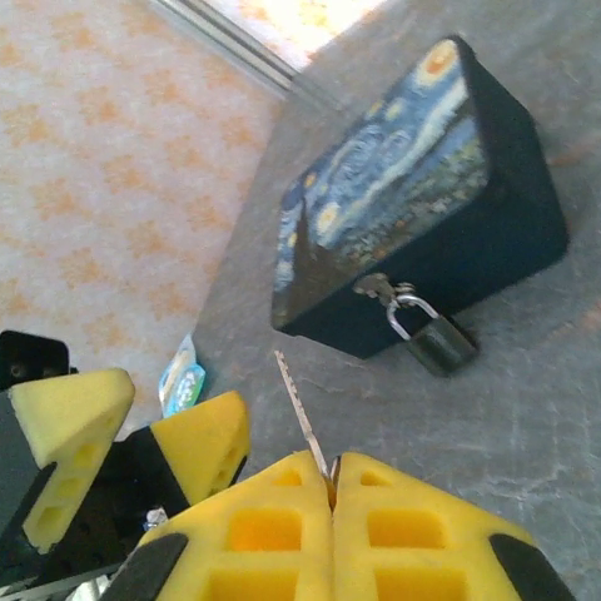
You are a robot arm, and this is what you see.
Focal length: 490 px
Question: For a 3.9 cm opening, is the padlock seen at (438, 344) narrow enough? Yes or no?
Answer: Yes

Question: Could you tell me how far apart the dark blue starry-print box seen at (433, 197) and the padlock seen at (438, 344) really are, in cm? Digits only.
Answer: 8.4

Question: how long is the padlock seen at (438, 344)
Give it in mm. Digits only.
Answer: 54

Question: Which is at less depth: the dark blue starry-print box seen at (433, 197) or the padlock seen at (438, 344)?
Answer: dark blue starry-print box

